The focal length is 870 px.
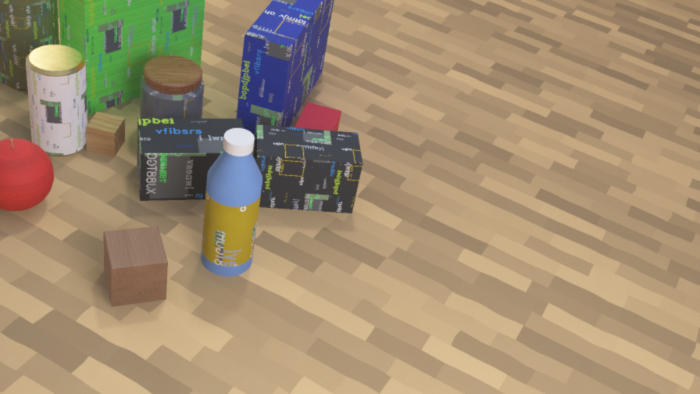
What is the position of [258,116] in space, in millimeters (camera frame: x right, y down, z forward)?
(-119, -104, 1128)

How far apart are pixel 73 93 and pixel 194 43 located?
245mm

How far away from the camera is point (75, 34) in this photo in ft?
3.530

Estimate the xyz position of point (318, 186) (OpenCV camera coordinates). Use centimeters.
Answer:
(-3.8, -1.3, 103.5)

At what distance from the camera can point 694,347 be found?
985mm

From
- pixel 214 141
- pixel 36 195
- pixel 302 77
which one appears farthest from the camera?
pixel 302 77

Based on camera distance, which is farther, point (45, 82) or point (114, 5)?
point (114, 5)

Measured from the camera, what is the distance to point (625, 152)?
128.3 cm

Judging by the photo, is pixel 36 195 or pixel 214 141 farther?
pixel 214 141

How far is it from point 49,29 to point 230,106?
255 mm

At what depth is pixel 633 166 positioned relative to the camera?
4.119ft

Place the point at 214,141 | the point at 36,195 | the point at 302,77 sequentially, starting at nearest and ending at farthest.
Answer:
the point at 36,195
the point at 214,141
the point at 302,77

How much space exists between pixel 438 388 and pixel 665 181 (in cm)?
55.4

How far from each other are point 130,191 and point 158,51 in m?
0.233

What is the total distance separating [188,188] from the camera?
3.366 feet

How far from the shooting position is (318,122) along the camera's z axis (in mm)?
1125

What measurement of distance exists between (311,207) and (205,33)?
436 mm

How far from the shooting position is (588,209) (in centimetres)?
115.7

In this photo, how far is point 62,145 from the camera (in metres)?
1.047

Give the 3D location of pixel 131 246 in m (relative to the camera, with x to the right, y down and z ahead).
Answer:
(-0.222, 0.050, 0.882)

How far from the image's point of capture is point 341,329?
917mm

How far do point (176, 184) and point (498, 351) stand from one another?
414 mm

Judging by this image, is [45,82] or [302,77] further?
[302,77]
